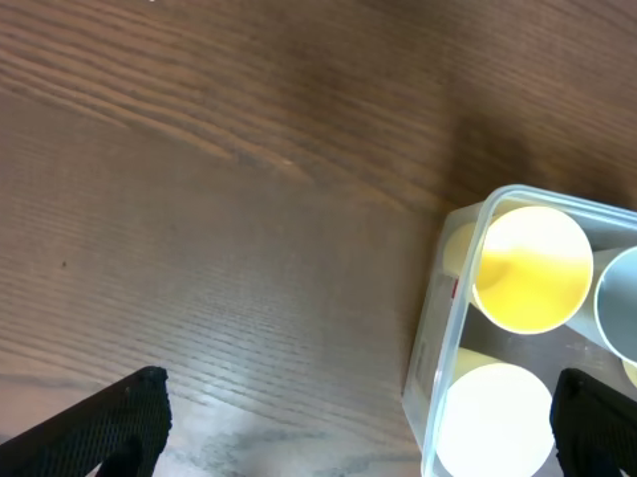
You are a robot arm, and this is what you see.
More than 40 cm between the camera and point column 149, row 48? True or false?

False

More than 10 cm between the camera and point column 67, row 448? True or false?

False

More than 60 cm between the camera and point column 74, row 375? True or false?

False

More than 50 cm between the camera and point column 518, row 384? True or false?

False

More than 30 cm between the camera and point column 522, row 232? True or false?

False

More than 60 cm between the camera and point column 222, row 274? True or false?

False

